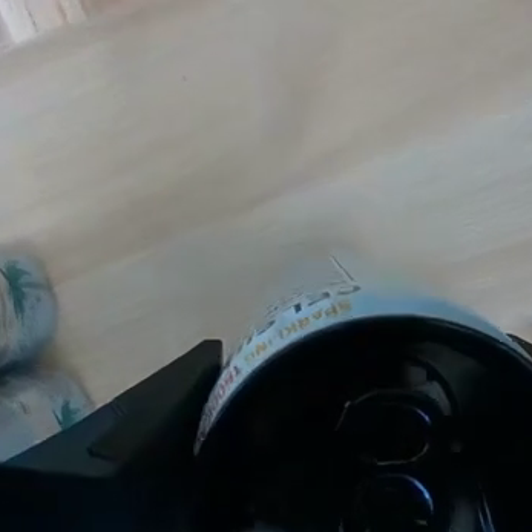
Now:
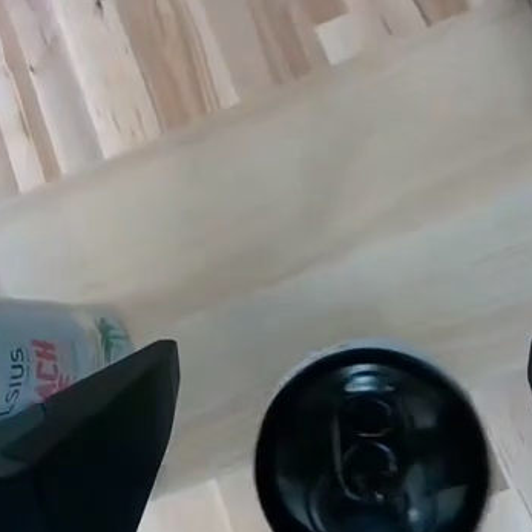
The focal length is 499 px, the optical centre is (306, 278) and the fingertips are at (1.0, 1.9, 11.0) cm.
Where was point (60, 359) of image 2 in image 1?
out of view
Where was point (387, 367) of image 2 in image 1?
[421, 344]
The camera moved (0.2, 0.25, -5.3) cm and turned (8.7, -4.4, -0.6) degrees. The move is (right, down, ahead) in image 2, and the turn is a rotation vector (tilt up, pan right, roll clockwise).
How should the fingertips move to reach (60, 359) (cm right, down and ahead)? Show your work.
Match in image 1: out of view, so can't triangulate
Depth ≈ 21.2 cm
Right of the camera = (x − centre x) × depth / focal length = (60 − 306) × 21.2 / 499 = -10.5 cm
Down from the camera = (y − centre y) × depth / focal length = (359 − 278) × 21.2 / 499 = 3.4 cm
Offset = (right, down, depth) − fingertips = (-10.5, 3.4, 21.2) − (1.0, 1.9, 11.0) = (-11.5, 1.5, 10.2) cm
Would closing now pinch that exact spot? no
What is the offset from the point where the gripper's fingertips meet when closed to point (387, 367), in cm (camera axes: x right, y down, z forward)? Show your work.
Match in image 1: (421, 344)
Lens distortion: small
Without the rotation = (421, 344) rotated by (-8.7, 4.4, 0.6) degrees = (466, 427)
Shift in x = 466 − 387 = 79 px
Pixels from centre = 466 − 306 = 160 px
Depth = (focal length × move right − pixels from centre × move ahead) / shift = (499 × 0.2 − 160 × (-5.3)) / 79 = (99.8 − (-848)) / 79 = 947.8 / 79 = 12.0 cm
Right of the camera = (x − centre x) × depth / focal length = (387 − 306) × 12.0 / 499 = 1.9 cm
Down from the camera = (y − centre y) × depth / focal length = (367 − 278) × 12.0 / 499 = 2.1 cm
Offset = (right, down, depth) − fingertips = (1.9, 2.1, 12.0) − (1.0, 1.9, 11.0) = (0.9, 0.2, 1.0) cm
Would closing now pinch that exact spot? maybe
